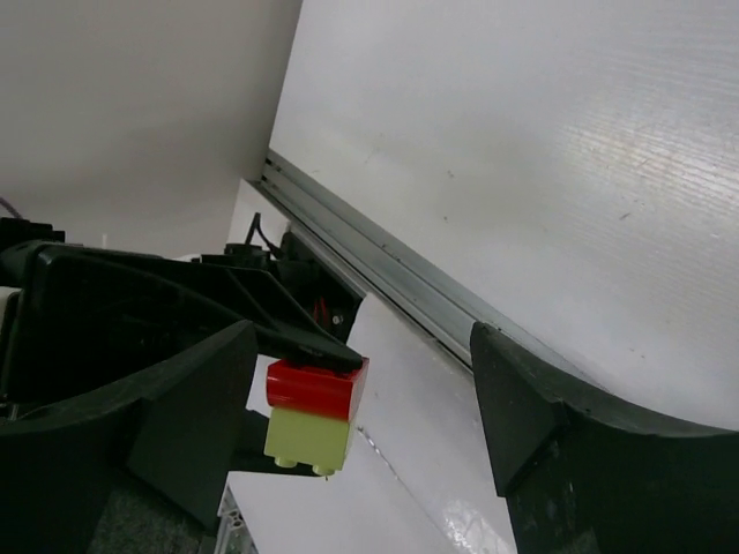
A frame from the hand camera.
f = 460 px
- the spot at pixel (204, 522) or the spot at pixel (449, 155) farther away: the spot at pixel (449, 155)
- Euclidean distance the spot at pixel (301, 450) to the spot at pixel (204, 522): 72 mm
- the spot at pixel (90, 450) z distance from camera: 65 mm
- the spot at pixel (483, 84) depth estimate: 393 mm
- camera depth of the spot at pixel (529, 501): 91 mm
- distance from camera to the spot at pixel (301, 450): 177 mm
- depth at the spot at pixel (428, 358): 435 mm
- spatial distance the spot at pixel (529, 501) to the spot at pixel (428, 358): 346 mm
